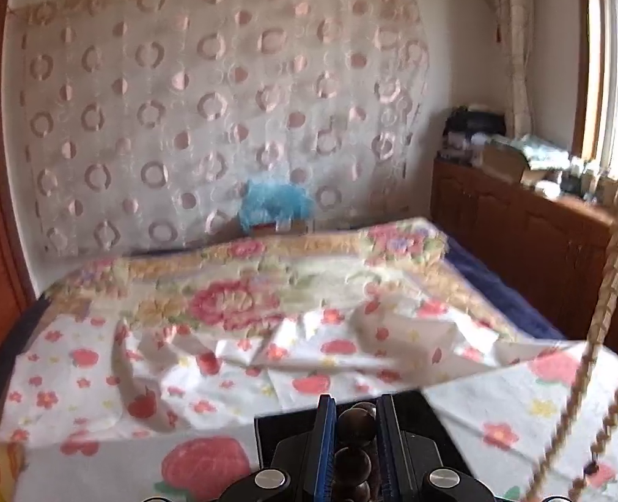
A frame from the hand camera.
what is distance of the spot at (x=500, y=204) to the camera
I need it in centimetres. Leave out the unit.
168.0
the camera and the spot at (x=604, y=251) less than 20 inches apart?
no
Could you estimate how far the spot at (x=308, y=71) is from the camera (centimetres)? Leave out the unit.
186.0
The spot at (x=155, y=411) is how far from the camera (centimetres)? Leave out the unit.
62.0
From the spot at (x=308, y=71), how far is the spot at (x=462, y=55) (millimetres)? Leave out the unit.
966
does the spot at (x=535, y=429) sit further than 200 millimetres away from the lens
yes
